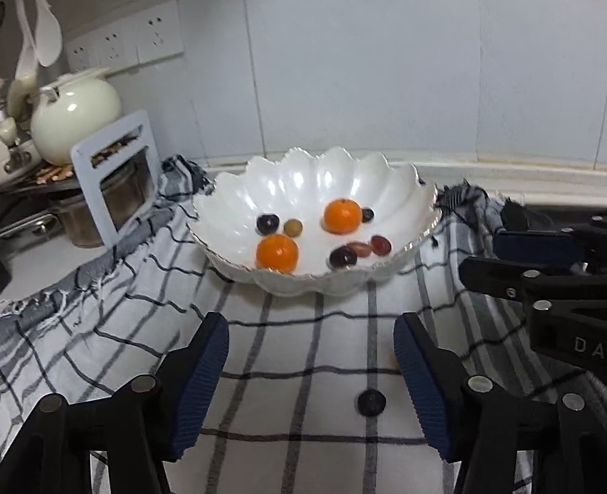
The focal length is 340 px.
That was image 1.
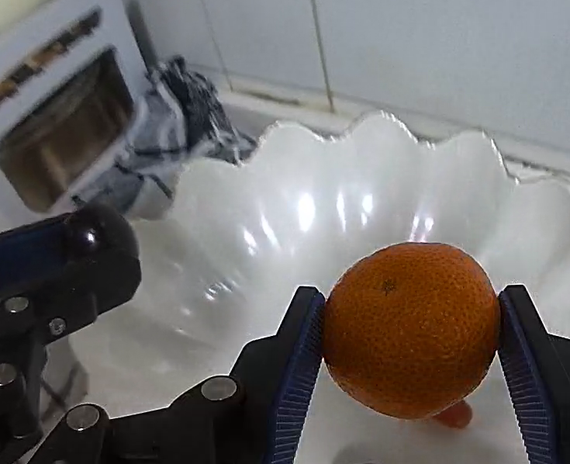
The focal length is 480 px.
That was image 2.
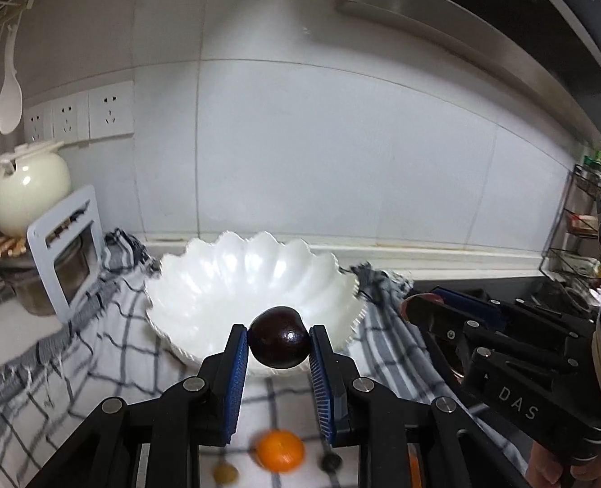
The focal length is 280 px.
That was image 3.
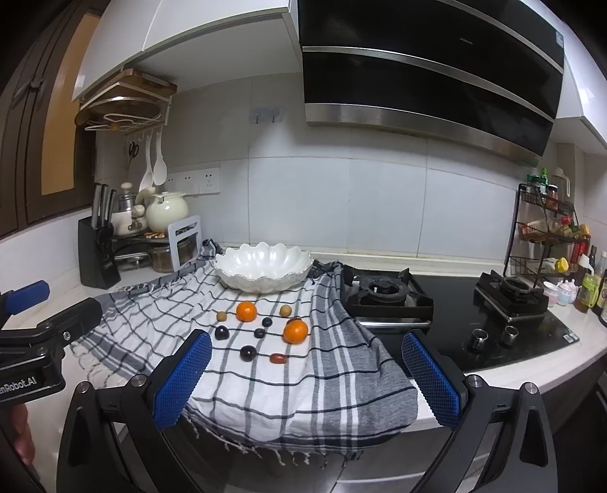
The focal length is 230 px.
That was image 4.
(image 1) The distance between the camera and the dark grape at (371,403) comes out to 228 mm.
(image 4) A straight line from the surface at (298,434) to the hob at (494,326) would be 500 mm long.
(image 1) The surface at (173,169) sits 519 mm from the camera.
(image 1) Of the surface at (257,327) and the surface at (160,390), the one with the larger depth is the surface at (257,327).
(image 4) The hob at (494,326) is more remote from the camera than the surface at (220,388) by 125 mm.
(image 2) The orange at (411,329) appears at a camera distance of 100 mm.
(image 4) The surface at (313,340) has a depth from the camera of 400 mm.
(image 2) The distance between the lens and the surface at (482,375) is 104 mm.
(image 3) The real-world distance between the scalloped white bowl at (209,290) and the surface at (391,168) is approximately 376 mm.
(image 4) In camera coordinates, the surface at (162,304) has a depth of 502 mm.
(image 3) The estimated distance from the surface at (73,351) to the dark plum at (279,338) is 331 mm.
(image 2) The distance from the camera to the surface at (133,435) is 80 mm.
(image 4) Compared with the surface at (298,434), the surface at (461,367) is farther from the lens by 65 mm.
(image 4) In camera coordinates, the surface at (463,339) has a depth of 391 mm.
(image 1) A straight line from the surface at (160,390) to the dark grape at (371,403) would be 191 mm long.
